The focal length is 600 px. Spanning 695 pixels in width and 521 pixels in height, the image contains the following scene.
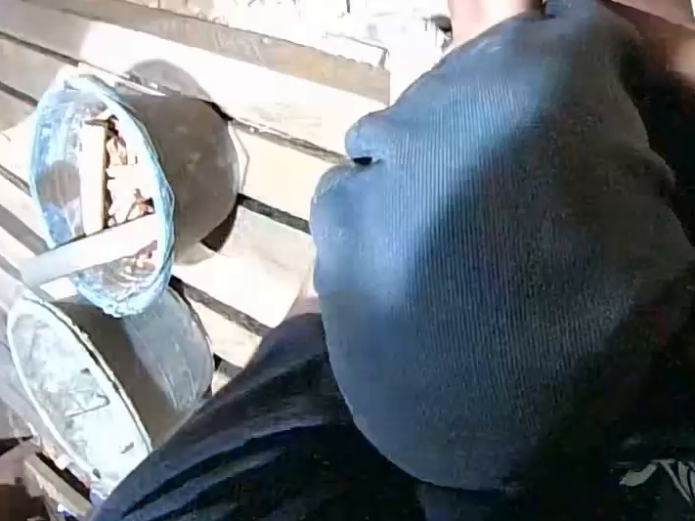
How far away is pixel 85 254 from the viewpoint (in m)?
0.648

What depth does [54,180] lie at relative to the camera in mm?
661

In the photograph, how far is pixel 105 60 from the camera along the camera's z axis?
758 millimetres

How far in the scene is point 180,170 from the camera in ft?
1.906

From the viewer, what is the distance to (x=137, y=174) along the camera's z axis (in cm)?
62.6

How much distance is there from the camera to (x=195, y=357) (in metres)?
0.793

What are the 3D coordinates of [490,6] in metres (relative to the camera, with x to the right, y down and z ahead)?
(0.096, -0.178, 0.385)

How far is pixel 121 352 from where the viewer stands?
1.042 m

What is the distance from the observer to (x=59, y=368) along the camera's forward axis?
33.26 inches

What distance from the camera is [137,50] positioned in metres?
0.723
